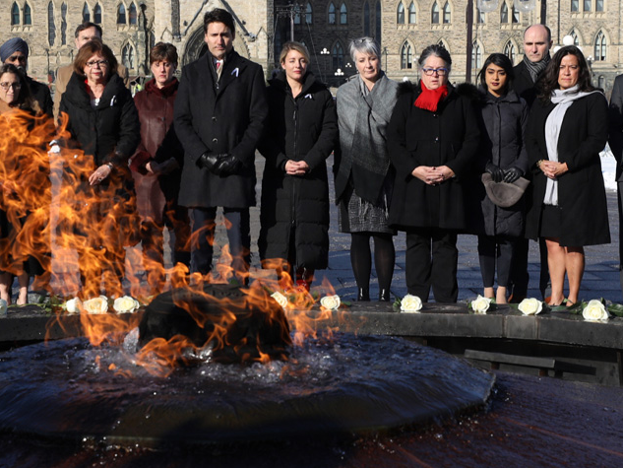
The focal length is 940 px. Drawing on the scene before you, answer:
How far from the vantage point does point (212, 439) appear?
2.86 meters

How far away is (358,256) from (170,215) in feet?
4.18

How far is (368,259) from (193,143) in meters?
1.31

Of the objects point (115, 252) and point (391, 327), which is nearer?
point (391, 327)

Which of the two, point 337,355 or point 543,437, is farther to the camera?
point 337,355

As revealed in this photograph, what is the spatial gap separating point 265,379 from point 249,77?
284 centimetres

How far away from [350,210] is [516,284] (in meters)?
1.18

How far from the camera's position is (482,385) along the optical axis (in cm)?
358

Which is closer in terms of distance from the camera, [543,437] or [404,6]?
[543,437]

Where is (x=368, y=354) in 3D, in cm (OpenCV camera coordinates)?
(23, 49, 387)

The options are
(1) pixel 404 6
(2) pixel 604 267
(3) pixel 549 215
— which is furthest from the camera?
(1) pixel 404 6

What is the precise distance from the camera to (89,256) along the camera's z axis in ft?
18.7

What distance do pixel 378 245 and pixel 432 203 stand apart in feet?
1.54

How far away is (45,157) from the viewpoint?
5782 mm

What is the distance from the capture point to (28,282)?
627 centimetres

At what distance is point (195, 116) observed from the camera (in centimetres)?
580

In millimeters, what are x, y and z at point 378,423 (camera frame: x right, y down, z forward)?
(218, 616, 3061)

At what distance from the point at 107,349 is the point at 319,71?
57.9 m

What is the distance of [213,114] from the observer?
573cm

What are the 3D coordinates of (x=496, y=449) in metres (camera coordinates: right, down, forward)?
(0.60, 0.70, 3.06)

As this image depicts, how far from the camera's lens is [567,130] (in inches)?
224

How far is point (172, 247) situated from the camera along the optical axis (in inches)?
242

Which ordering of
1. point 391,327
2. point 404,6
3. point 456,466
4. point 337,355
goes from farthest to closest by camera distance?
point 404,6 → point 391,327 → point 337,355 → point 456,466
